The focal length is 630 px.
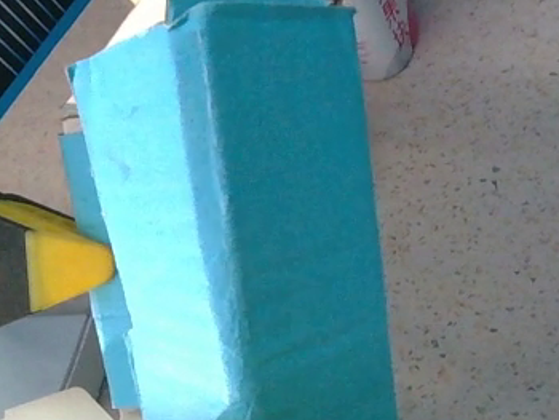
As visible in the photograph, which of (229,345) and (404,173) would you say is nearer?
(229,345)

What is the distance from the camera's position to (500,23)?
1.351 ft

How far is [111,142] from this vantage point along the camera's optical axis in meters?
0.097

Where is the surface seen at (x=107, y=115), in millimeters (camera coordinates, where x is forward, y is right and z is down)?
(96, -26, -14)

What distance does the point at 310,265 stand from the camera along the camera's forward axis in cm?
9.2

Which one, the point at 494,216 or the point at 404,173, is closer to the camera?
the point at 494,216

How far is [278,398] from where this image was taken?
89 mm

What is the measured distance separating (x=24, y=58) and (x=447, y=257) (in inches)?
26.87

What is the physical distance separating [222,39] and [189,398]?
5.3 centimetres

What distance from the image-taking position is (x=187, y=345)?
0.303 feet

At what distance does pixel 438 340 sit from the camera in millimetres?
307

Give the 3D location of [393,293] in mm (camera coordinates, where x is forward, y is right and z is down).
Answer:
(335, 61, 45)

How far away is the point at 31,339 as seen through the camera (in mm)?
434

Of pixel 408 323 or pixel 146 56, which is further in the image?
pixel 408 323

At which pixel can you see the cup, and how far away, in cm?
(388, 0), 39.2 cm

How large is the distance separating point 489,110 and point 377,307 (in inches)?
11.95

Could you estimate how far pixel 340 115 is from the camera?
0.094 meters

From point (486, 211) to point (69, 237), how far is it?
21.2 cm
